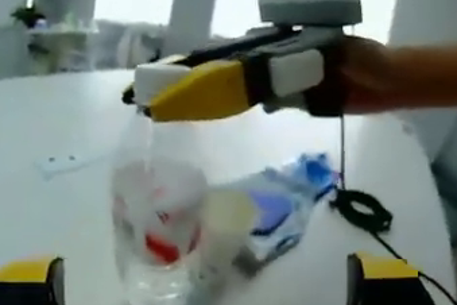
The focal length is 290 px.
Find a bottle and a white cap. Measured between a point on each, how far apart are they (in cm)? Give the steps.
Bottle: pixel (159, 184), depth ≈ 15.3 cm
White cap: pixel (153, 76), depth ≈ 14.5 cm
Offset in the image plane ≈ 5.7 cm
Depth offset = 15.3 − 14.5 = 0.8 cm
Straight-line distance = √(offset in the image plane² + depth offset²) = √(5.7² + 0.8²) = 5.8 cm
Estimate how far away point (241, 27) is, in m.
2.660
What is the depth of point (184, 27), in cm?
306.0
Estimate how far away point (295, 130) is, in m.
0.789
